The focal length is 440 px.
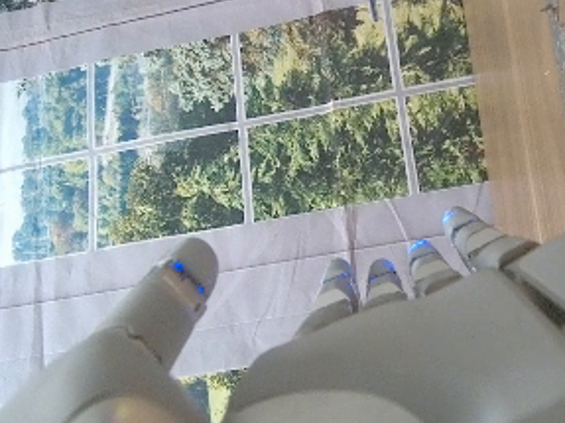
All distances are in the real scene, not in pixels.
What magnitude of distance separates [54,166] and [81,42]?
15.7 centimetres

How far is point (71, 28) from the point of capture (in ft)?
2.12

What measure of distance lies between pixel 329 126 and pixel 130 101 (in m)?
0.26

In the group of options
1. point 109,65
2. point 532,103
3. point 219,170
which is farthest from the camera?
point 109,65

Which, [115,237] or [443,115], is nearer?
[443,115]

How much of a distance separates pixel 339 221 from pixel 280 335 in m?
0.13

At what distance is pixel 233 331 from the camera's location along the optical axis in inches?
20.33

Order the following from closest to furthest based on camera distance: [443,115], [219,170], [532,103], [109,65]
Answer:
[532,103] → [443,115] → [219,170] → [109,65]

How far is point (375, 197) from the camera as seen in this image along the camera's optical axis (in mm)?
495

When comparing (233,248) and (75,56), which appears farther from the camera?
(75,56)

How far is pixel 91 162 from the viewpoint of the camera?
23.70 inches

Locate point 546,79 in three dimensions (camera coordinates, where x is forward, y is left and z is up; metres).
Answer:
(0.245, -0.163, 0.075)

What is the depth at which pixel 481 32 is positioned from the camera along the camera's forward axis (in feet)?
1.35

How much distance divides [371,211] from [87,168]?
0.36m

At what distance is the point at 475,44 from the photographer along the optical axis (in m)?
0.45

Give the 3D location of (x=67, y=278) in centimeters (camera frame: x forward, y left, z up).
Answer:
(58.3, 24.5, -7.2)

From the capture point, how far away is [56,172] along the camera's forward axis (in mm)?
613

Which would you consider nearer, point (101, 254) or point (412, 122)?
point (412, 122)

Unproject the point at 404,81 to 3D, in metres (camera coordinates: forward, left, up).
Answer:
(0.503, -0.148, 0.143)

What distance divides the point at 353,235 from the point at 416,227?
72 millimetres

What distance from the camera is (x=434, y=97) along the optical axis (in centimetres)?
49.1

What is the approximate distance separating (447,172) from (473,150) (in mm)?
37

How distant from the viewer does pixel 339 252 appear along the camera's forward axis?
0.50 metres
